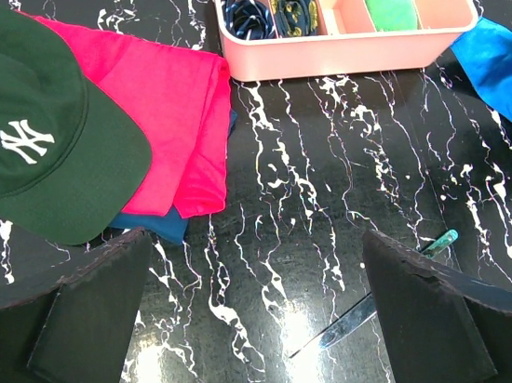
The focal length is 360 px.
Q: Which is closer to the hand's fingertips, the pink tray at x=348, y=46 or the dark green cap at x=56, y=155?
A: the dark green cap
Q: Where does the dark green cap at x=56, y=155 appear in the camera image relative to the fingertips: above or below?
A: above
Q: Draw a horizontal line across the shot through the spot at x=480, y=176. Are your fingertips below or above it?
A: below
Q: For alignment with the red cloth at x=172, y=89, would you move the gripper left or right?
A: left
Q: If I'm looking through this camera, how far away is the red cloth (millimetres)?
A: around 398 mm
